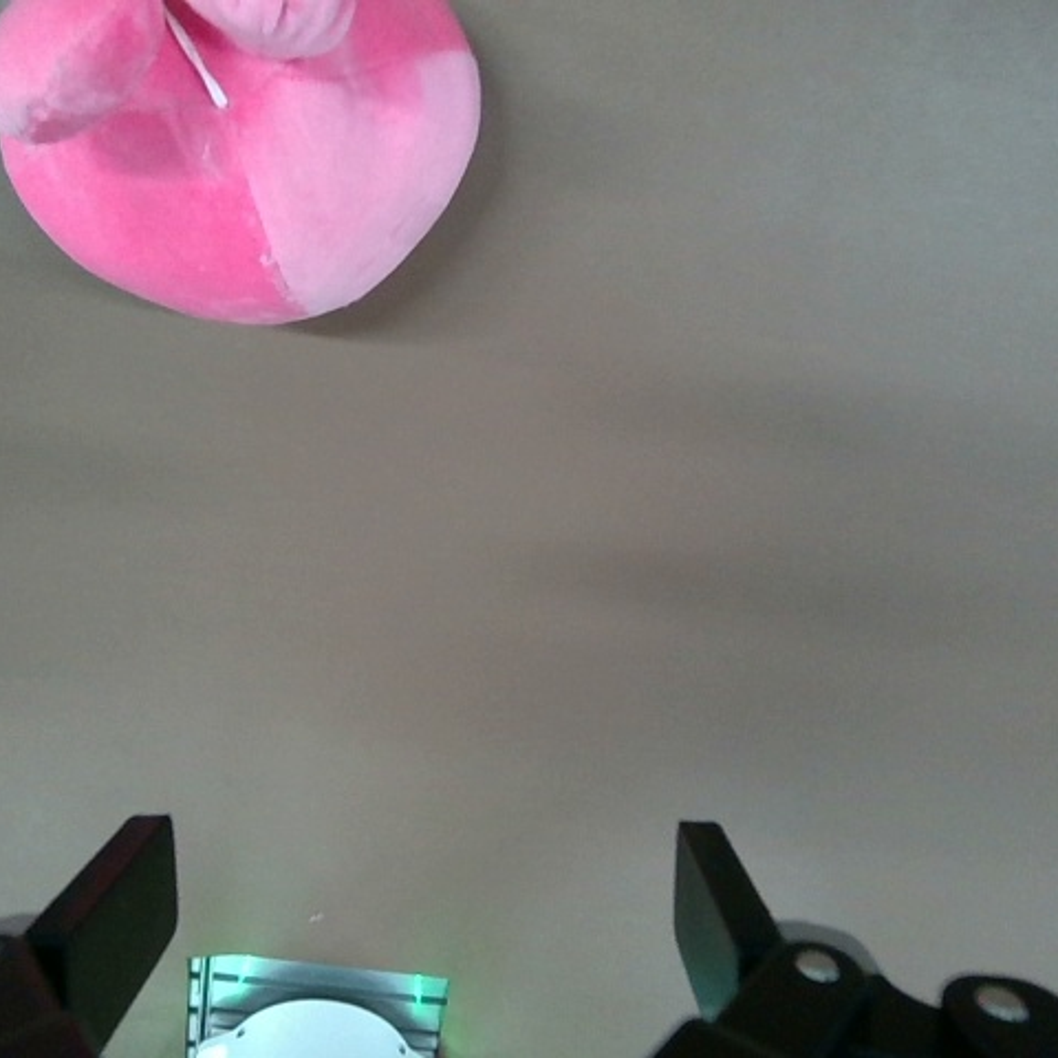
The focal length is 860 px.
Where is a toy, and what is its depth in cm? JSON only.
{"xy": [232, 155], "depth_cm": 28.2}
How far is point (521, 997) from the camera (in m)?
0.658
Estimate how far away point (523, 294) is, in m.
0.442
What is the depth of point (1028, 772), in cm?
57.9
